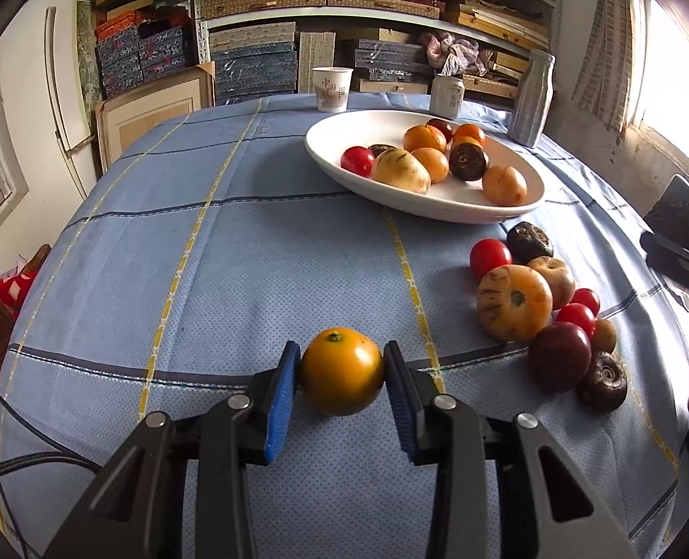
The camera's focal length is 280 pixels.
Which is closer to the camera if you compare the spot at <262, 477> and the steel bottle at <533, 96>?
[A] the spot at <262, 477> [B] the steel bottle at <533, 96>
A
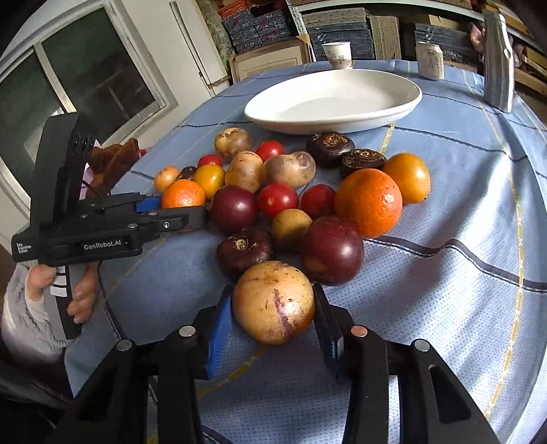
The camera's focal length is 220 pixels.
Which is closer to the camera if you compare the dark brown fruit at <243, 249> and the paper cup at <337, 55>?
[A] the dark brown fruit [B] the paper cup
A
